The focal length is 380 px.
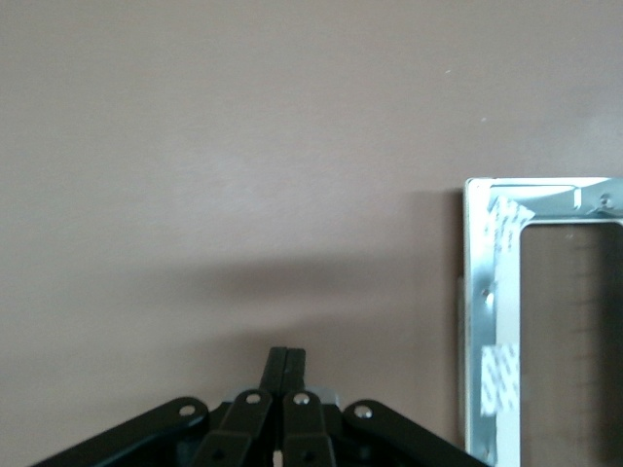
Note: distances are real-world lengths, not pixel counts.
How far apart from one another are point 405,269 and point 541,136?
0.166 meters

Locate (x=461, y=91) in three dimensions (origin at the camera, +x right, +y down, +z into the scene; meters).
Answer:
(0.122, -0.119, 0.311)

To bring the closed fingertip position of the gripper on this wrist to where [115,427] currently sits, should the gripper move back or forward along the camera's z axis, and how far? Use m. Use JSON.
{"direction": "back", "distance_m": 0.061}

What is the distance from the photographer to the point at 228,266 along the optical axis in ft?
0.942

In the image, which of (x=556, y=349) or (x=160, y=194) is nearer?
(x=160, y=194)

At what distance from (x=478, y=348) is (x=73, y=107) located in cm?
34.7

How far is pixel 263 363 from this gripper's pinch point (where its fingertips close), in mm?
147

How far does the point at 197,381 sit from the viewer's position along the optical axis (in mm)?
284

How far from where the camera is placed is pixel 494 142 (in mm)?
314

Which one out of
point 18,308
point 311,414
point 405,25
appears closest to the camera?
point 311,414

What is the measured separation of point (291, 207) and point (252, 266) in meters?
0.054

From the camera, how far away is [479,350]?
27.4 centimetres

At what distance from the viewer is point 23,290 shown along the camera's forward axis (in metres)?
0.269

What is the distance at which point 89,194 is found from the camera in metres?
0.274

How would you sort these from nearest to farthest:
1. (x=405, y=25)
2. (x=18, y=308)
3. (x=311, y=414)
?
(x=311, y=414)
(x=18, y=308)
(x=405, y=25)

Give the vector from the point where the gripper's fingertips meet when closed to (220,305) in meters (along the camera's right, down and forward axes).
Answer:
(-0.063, 0.001, 0.132)

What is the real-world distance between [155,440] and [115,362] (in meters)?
0.222

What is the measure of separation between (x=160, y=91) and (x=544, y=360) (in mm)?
383

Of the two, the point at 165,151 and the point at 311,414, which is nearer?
the point at 311,414

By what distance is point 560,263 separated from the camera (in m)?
0.320

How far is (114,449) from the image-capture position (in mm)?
85

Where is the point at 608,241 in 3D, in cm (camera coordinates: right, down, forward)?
(25.7, 0.7, 32.5)

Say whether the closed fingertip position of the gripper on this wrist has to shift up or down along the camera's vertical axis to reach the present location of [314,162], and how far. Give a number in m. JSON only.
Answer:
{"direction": "up", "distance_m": 0.109}

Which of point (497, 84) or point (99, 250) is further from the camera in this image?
point (497, 84)

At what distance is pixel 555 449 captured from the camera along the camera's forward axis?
1.053ft

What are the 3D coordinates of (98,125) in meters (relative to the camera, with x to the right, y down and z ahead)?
(-0.161, -0.081, 0.275)

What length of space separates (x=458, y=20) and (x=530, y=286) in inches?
9.14
